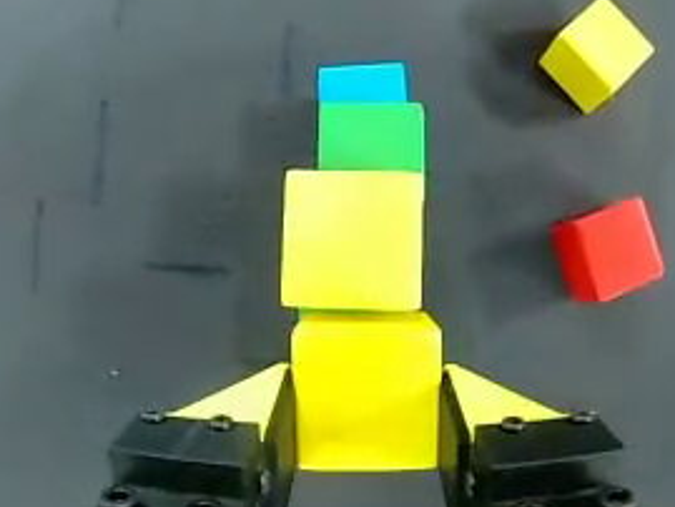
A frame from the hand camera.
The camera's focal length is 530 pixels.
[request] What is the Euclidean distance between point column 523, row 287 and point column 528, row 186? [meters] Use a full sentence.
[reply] The 3D distance between point column 523, row 287 and point column 528, row 186 comes to 0.040 m.
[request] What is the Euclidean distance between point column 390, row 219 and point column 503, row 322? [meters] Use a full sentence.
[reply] The 3D distance between point column 390, row 219 and point column 503, row 322 comes to 0.106 m.
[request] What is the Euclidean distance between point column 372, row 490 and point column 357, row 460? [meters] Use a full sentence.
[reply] The 3D distance between point column 372, row 490 and point column 357, row 460 comes to 0.105 m.
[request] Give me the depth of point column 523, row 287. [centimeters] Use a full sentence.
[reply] Point column 523, row 287 sits 19.8 cm from the camera.
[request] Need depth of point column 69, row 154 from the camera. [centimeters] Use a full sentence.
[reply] Point column 69, row 154 is at a depth of 21.5 cm.
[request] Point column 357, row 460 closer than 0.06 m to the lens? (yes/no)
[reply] no
